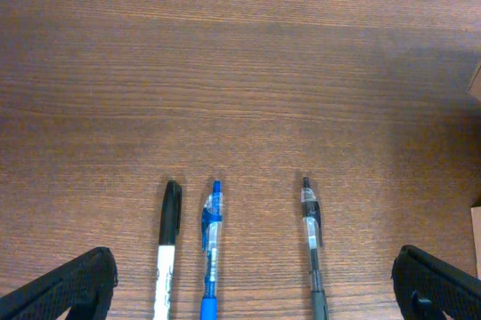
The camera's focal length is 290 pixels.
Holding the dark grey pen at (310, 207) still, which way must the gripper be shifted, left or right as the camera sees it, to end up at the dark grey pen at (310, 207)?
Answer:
Right
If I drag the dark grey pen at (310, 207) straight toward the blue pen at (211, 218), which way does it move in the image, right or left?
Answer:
Left
